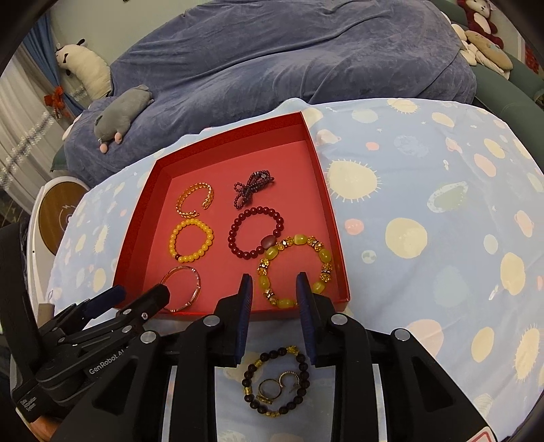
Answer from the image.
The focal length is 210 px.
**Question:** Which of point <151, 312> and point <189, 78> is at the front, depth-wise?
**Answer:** point <151, 312>

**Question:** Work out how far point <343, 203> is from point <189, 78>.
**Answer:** 122.6 cm

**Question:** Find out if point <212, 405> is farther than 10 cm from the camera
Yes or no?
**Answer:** no

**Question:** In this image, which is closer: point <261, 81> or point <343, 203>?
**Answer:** point <343, 203>

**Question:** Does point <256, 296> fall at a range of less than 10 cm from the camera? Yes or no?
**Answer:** no

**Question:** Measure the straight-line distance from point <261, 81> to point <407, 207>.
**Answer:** 72.2 cm

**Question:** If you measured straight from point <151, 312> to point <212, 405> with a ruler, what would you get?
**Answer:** 11.2 cm

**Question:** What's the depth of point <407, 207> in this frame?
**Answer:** 19.6 cm

